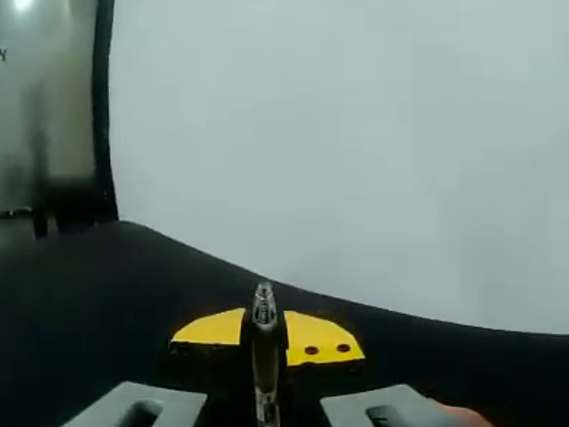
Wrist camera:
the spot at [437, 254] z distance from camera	35.6 centimeters
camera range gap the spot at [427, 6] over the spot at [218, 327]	17.8 centimeters
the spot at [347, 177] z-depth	40.5 centimeters
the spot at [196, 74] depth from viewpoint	52.4 centimeters
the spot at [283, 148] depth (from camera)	45.3 centimeters
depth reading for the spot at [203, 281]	51.7 centimeters
